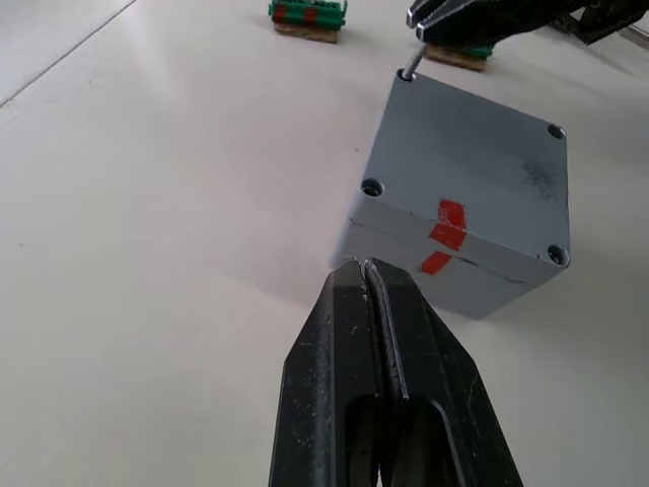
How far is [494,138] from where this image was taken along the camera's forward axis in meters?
0.161

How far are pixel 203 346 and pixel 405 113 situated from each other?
0.120 metres

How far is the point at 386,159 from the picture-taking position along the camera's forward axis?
14.3cm

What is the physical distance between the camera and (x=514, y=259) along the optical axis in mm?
137

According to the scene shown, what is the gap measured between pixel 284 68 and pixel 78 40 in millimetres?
118

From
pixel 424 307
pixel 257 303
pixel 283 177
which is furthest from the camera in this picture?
pixel 283 177

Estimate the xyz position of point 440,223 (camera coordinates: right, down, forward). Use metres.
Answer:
(0.038, -0.006, 0.132)

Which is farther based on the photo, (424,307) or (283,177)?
(283,177)

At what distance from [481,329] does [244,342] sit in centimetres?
10.2

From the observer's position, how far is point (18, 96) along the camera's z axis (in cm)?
19.8

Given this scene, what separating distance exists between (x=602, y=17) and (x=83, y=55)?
0.818ft

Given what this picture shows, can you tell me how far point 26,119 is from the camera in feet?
0.632

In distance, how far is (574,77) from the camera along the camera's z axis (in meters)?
0.287

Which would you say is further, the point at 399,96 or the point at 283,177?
the point at 283,177

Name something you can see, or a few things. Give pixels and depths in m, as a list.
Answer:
- lid (473, 171): 0.150 m
- small screw (411, 69): 0.171 m

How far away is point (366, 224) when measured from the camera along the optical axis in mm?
142

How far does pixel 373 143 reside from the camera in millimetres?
146

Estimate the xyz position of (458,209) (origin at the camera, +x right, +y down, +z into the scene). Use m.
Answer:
(0.046, -0.011, 0.137)
